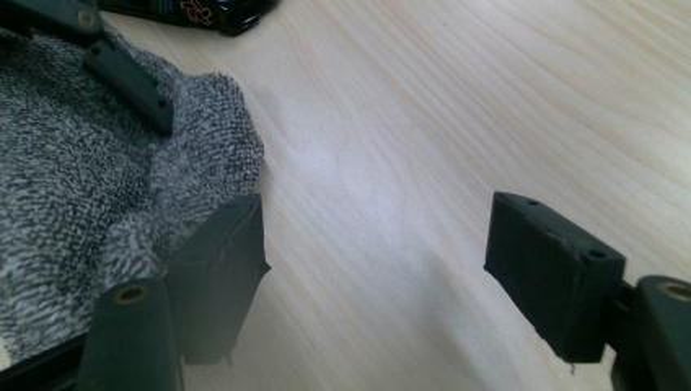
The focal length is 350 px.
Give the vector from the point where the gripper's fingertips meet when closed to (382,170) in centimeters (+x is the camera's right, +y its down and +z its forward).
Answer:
(0.7, -1.9, 4.0)

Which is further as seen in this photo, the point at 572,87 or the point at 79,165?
the point at 572,87

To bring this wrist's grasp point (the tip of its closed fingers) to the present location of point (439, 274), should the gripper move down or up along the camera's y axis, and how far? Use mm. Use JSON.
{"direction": "down", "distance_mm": 22}

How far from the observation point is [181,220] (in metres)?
0.10

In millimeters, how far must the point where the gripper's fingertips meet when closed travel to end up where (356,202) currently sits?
35

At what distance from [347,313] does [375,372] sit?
22 mm

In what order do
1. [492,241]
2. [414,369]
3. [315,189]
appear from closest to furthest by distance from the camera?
[492,241], [414,369], [315,189]

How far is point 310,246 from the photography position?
140 millimetres

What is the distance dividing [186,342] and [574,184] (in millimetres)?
154

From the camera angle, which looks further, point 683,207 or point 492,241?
point 683,207

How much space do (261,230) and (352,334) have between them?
0.06 meters

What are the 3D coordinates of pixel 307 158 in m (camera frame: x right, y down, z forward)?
(-0.016, -0.017, 0.156)

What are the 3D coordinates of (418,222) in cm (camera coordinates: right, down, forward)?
(3.0, 1.1, 14.3)

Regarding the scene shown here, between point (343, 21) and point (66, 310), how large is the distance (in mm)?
172

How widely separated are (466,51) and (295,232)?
0.12 meters

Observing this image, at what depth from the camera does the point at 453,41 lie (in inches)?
7.09

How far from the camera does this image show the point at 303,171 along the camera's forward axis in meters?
0.15

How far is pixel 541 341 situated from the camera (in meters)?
0.12

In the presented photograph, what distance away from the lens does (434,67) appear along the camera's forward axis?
0.570 feet

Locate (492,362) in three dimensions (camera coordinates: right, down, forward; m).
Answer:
(0.052, 0.058, 0.123)

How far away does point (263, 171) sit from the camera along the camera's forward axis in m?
0.15

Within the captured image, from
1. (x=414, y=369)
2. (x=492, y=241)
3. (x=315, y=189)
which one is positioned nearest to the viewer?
(x=492, y=241)

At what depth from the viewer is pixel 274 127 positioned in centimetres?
16.3

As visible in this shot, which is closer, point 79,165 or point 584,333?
point 584,333

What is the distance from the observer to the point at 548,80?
6.65 inches

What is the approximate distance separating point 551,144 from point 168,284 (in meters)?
0.16

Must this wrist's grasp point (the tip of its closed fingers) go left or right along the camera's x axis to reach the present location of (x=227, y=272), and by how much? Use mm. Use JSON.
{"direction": "left", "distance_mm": 33}
